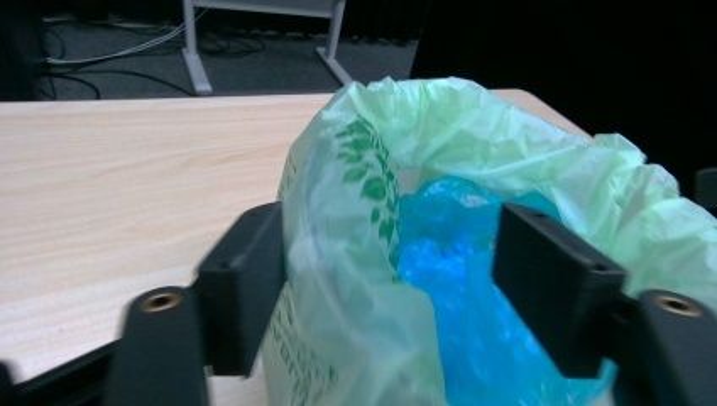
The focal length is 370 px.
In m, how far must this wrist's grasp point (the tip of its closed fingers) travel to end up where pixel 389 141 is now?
0.050

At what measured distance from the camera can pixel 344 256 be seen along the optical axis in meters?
0.077

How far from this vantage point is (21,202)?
0.265 m

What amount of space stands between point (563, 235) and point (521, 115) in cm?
10.5

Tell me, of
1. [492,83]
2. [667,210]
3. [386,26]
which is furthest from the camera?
[386,26]

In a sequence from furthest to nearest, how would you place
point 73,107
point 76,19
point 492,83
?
point 76,19
point 492,83
point 73,107

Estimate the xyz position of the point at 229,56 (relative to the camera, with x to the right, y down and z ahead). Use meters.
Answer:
(-0.679, -0.770, 1.919)

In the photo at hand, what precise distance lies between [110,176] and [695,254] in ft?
1.199

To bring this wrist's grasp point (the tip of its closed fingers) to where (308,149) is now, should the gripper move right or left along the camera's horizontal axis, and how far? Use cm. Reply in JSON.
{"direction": "left", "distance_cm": 2.3}

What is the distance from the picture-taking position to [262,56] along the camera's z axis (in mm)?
2010

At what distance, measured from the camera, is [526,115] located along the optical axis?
170mm

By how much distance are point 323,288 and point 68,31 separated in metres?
2.314

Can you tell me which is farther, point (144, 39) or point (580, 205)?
point (144, 39)

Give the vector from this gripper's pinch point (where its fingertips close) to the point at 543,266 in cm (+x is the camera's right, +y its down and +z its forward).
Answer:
(3.1, 0.6, -3.4)

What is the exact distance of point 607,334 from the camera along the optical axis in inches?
2.72

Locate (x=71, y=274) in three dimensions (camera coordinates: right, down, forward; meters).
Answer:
(-0.186, 0.046, 0.236)

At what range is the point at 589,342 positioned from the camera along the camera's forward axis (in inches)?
2.79

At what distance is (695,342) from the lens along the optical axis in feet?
0.173

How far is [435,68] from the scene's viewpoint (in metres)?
1.427

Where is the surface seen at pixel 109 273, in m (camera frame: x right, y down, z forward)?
(-0.166, 0.047, 0.243)

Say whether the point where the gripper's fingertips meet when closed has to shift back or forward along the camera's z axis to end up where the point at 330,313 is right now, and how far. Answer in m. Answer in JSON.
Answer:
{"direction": "back", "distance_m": 0.041}

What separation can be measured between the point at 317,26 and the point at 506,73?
1556 mm

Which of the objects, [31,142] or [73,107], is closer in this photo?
[31,142]

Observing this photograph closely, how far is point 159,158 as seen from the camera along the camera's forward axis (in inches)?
12.99

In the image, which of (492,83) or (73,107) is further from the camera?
(492,83)

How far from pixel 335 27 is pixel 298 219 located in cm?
212.7

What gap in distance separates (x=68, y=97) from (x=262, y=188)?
1551 millimetres
